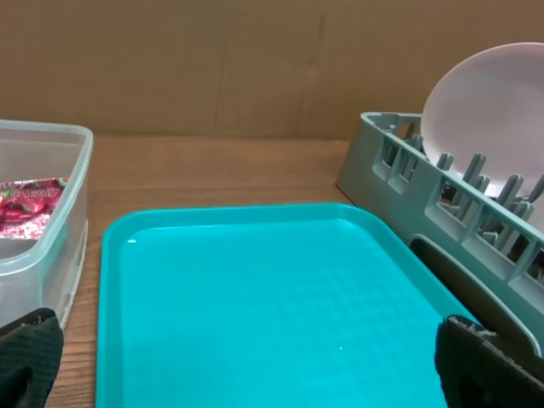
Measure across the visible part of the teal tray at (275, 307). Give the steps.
Real size ≈ 31.0 cm
Edges: (100, 307), (461, 304)
Size in the image = √((461 − 100)² + (307 − 304)²) = 361 px
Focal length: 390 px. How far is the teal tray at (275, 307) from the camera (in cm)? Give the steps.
Distance = focal length × real size / size in the image = 390 × 31.0 / 361 = 33.5 cm
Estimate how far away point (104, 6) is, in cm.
50.6
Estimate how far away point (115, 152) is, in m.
0.541
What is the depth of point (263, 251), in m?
0.395
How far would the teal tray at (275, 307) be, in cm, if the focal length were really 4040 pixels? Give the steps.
Distance = focal length × real size / size in the image = 4040 × 31.0 / 361 = 346.9 cm
